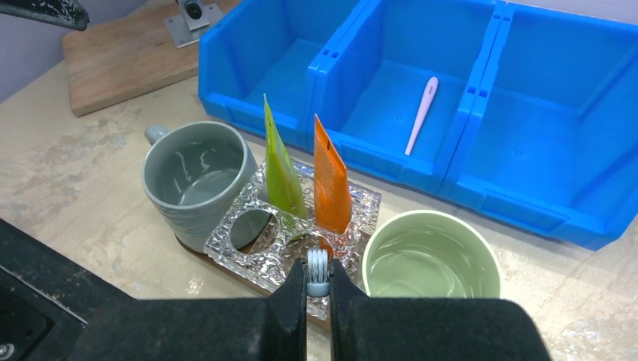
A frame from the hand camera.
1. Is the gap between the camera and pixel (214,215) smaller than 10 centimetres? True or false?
false
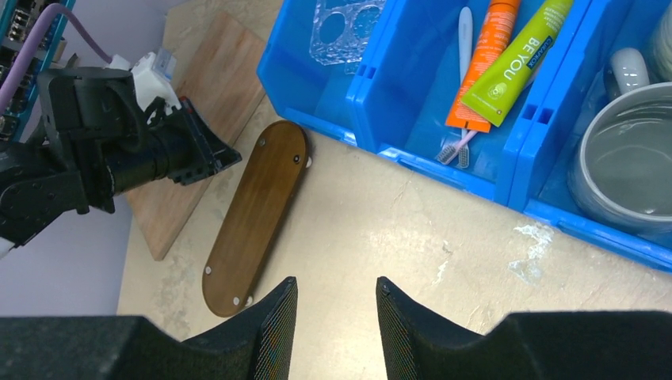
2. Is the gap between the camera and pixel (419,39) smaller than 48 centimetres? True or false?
true
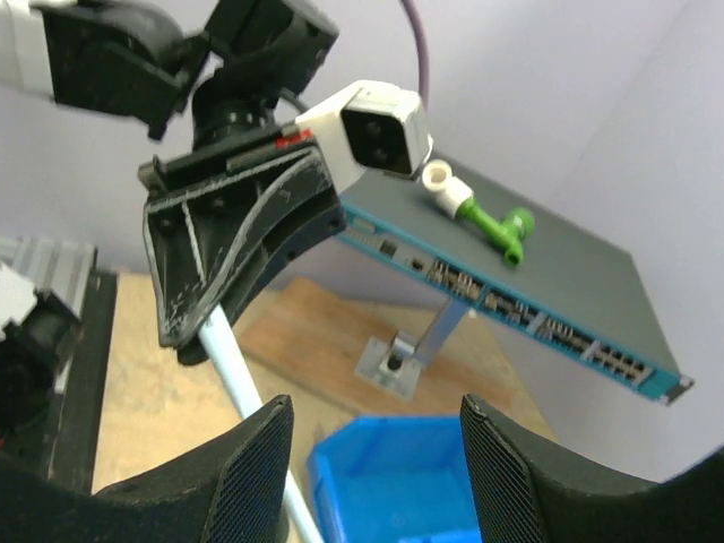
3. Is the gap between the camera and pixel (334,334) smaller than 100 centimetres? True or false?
true
